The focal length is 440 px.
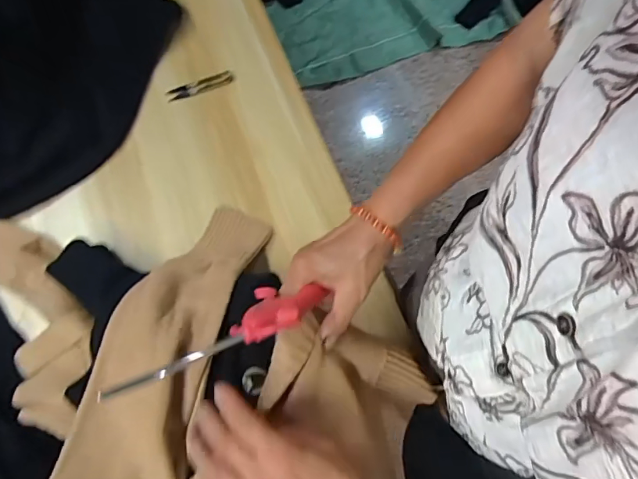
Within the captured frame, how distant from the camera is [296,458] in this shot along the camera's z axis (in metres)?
0.323

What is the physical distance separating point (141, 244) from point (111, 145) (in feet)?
0.589

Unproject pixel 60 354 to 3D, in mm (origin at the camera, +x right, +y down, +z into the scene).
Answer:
(-283, 126, 478)

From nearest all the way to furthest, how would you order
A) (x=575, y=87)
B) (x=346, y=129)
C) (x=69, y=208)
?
(x=575, y=87) < (x=69, y=208) < (x=346, y=129)

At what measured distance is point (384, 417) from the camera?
0.446 meters

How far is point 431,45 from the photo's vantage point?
1.657 meters

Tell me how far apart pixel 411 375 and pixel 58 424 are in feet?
1.182

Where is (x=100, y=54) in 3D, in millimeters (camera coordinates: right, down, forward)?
(-316, -267, 631)

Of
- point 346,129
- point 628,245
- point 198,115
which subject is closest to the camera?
point 628,245

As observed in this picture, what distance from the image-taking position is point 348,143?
1482mm

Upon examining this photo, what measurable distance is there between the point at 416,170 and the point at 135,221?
1.337 feet

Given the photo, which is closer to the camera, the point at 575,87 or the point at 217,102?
the point at 575,87

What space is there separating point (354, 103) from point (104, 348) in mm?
1297

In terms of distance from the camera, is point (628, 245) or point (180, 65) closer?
point (628, 245)

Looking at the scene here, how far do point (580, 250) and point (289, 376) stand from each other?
0.249 metres

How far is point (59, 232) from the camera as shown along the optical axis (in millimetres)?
578

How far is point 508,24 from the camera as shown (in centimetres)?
169.7

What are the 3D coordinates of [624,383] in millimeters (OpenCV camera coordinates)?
(132, 62, 189)

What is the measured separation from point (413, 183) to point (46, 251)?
1.532 feet

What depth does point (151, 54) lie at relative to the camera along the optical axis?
0.678m

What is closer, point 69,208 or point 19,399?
point 19,399

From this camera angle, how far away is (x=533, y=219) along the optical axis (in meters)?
0.252

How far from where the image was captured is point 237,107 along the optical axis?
676mm
